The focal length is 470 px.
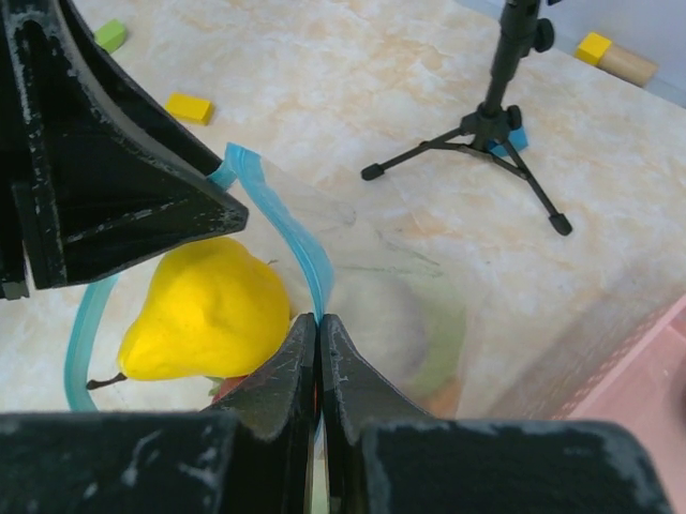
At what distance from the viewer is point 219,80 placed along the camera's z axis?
525 millimetres

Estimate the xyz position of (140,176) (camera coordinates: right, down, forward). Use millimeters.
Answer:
(-70, -28, 158)

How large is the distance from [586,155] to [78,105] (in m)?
0.453

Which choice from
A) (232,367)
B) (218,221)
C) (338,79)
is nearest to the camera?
(218,221)

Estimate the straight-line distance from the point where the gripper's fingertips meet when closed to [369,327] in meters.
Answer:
0.271

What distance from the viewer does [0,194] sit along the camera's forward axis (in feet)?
0.451

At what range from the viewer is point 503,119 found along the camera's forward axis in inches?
15.61

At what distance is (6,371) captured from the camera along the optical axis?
44.0 cm

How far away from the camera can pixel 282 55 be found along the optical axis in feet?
1.731

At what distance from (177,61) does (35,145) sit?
0.473 m

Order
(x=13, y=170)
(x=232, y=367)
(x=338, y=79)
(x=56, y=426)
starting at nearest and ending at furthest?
(x=56, y=426), (x=13, y=170), (x=232, y=367), (x=338, y=79)

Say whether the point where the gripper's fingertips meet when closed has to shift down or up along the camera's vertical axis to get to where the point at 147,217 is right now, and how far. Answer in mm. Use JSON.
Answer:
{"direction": "up", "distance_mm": 36}

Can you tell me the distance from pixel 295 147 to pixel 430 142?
14.4cm

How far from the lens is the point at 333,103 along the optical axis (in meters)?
0.500

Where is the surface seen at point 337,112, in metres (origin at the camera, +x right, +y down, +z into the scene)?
(-0.007, -0.154, 0.496)

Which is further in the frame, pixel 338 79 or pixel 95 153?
pixel 338 79

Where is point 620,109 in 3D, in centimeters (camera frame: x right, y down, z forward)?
(27.6, -14.7, 46.5)

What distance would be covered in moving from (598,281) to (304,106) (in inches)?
13.28

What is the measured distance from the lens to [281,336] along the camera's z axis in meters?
0.231

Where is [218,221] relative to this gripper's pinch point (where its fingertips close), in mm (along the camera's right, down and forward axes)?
(-45, -37, 45)

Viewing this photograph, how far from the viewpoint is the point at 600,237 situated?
0.426 m

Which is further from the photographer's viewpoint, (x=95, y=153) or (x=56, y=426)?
(x=95, y=153)

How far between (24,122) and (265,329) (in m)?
0.133

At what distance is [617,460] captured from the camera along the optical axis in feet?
0.105

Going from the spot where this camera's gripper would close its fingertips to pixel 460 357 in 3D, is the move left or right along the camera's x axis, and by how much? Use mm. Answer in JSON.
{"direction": "right", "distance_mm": 109}

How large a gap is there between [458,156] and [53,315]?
436 millimetres

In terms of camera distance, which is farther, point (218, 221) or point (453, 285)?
point (453, 285)
